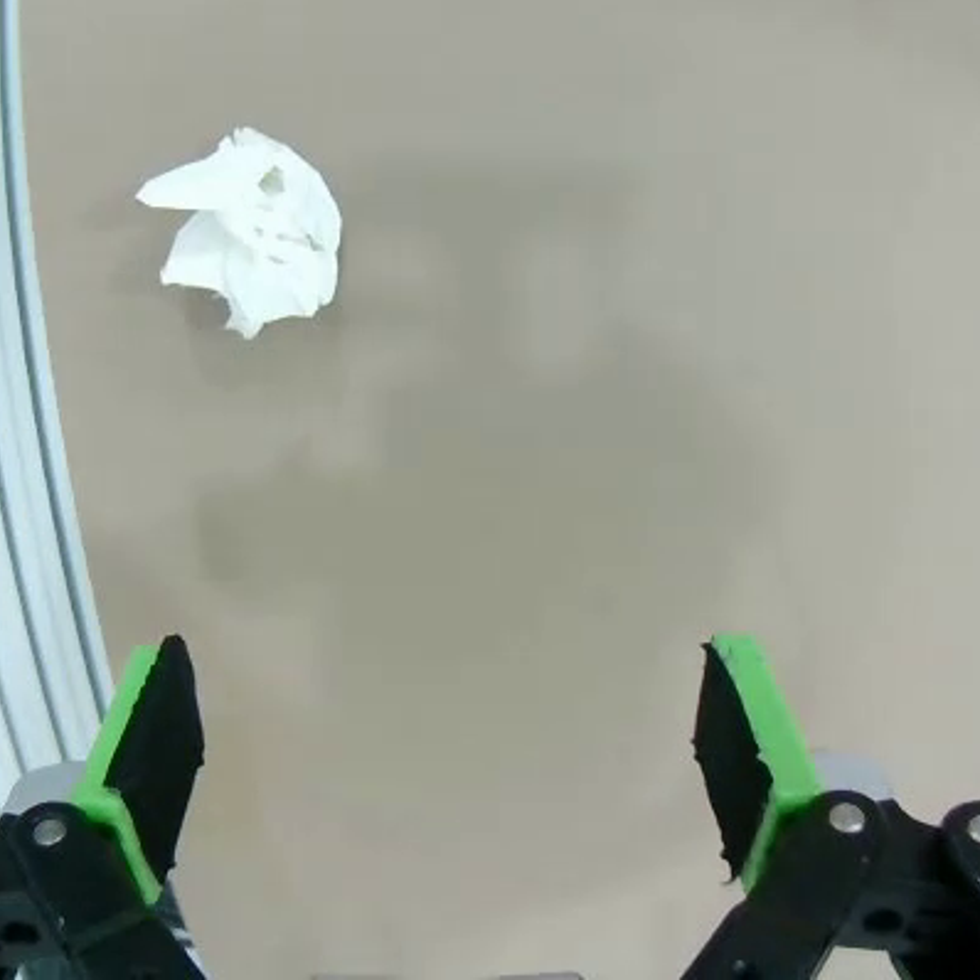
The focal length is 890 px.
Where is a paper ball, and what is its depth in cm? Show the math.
Pixel: (245, 235)
Edges: (168, 285), (327, 191)
Apparent span = sqrt((327 - 168)^2 + (285 - 191)^2) = 185 px
Real span ≈ 5.1 cm
Distance from the camera = focal length * real span / apparent span = 890 * 5.1 / 185 = 24.5 cm
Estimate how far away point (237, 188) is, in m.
0.23
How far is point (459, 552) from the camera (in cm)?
25.8
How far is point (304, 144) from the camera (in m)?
0.25
